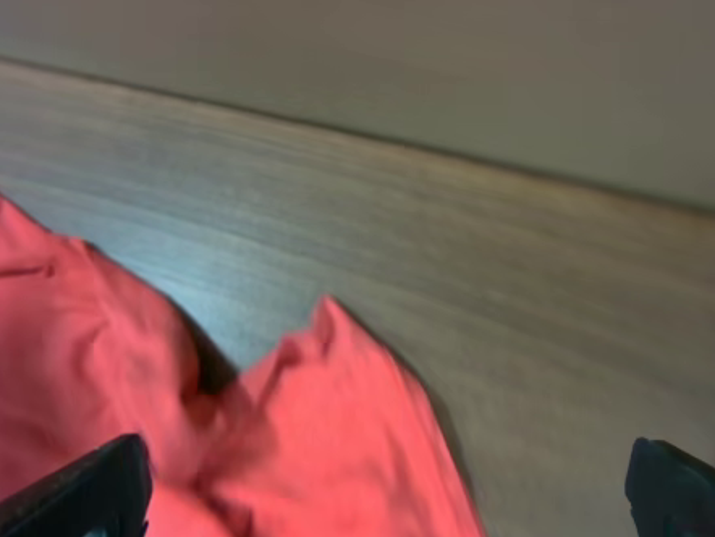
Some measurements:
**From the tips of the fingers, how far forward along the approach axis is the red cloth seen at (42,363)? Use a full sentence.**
The approach depth from the fingertips to the red cloth seen at (42,363) is about 22.7cm.

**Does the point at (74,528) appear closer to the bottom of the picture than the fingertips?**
Yes.

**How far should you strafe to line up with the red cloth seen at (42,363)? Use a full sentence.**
Compared with the fingertips, the red cloth seen at (42,363) sits off to the side by 24.8cm left.

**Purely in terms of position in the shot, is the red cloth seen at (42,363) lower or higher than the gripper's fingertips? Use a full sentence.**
In the shot, the red cloth seen at (42,363) appears higher than the gripper's fingertips.

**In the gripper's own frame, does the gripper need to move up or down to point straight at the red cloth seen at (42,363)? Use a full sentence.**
To aim directly at the red cloth seen at (42,363), the end effector must shift, in its own frame, down.

